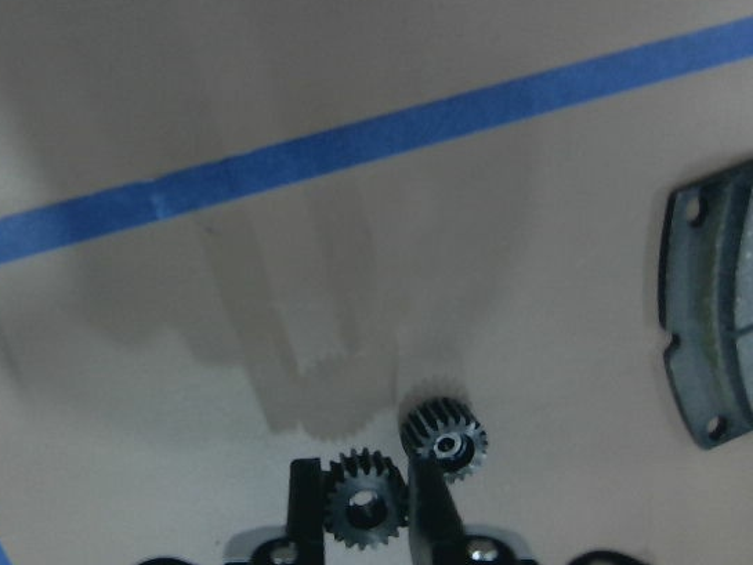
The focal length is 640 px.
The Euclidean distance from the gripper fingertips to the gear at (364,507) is 0.2 centimetres.
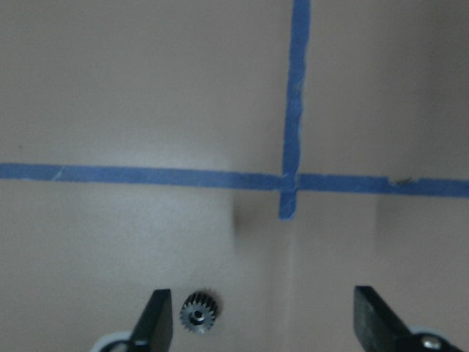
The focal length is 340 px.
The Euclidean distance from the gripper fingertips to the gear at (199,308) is 5.9 centimetres.
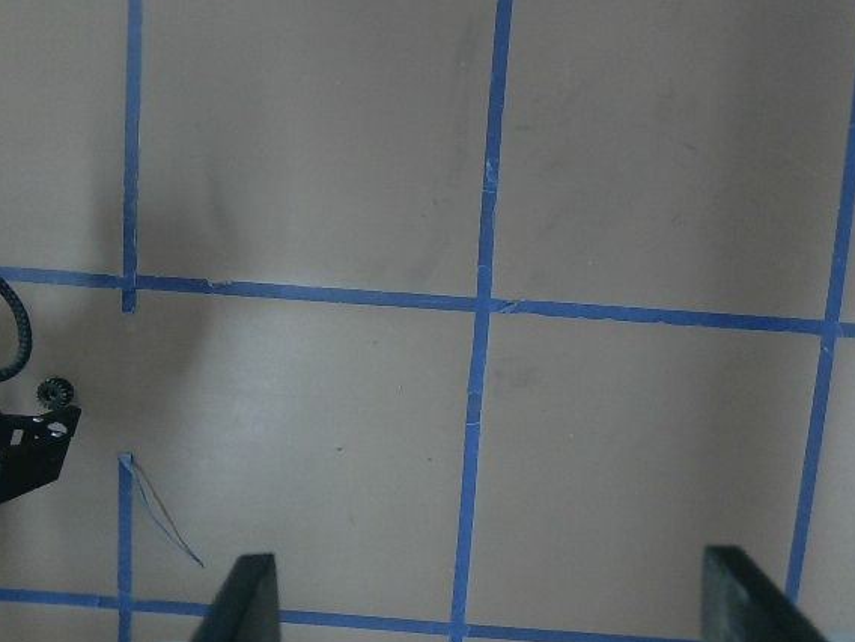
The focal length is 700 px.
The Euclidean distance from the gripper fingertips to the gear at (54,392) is 43.5 centimetres.
